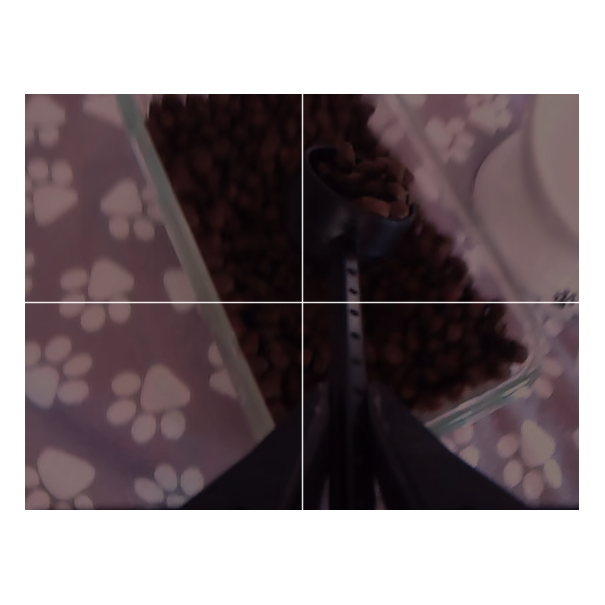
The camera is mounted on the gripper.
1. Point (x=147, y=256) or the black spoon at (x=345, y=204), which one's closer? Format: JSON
{"result": "black spoon at (x=345, y=204)"}
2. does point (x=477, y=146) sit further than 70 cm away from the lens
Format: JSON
{"result": false}
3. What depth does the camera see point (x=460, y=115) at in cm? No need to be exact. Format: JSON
{"result_cm": 33}
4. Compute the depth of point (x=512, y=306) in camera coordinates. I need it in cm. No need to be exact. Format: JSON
{"result_cm": 22}
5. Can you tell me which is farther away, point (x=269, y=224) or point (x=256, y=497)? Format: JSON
{"result": "point (x=269, y=224)"}
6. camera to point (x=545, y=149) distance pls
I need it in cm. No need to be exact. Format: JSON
{"result_cm": 25}
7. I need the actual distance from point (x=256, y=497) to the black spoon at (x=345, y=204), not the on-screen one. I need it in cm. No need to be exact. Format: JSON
{"result_cm": 11}
